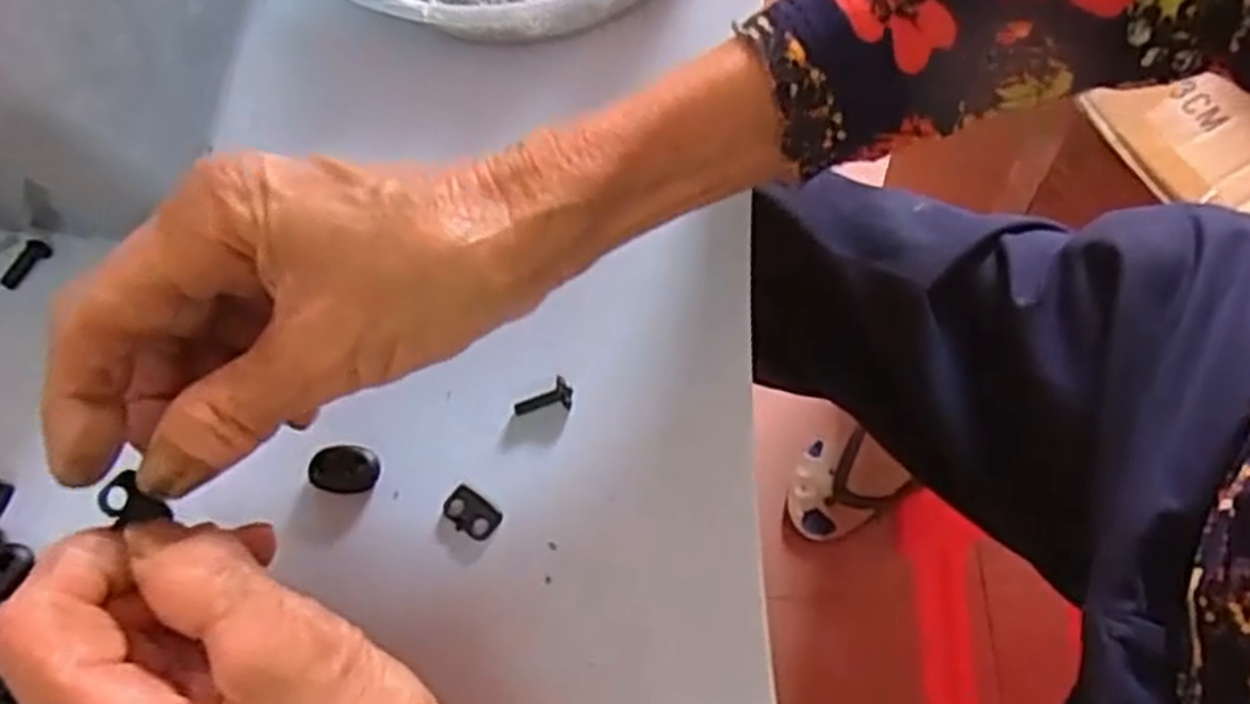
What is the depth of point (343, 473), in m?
0.307
